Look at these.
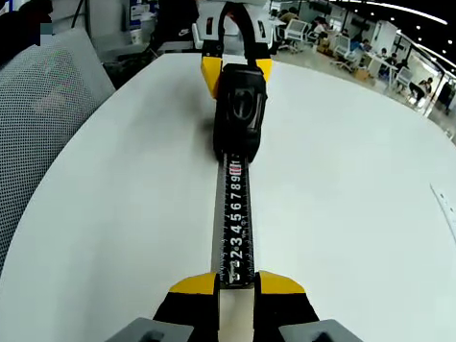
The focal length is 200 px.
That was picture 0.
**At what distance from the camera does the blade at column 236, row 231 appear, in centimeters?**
14.1 cm

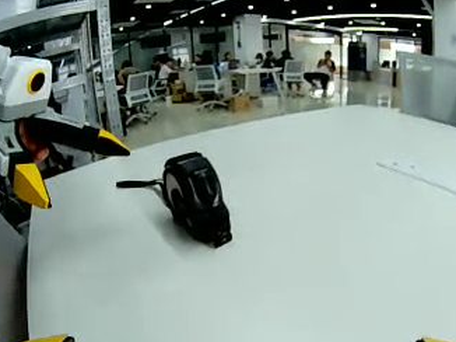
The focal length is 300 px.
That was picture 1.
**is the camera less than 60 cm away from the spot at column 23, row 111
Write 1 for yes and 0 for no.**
1

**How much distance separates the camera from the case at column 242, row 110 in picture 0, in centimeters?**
17.6 cm

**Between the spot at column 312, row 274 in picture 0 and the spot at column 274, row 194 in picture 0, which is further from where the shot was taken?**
the spot at column 274, row 194 in picture 0

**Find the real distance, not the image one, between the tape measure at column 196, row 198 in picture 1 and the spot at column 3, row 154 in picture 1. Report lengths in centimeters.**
19.9 cm

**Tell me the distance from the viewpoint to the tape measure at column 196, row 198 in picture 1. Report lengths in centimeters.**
30.4 cm

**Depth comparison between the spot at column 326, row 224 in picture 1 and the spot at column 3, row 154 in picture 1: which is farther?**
the spot at column 326, row 224 in picture 1

